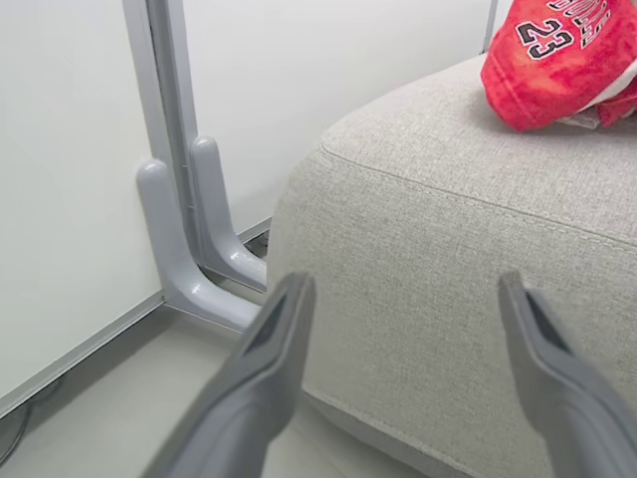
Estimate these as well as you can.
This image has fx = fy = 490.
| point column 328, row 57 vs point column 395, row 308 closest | point column 395, row 308 |
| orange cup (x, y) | not visible |
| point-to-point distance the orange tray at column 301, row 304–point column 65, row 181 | orange tray not visible |
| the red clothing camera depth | 28.2 centimetres |
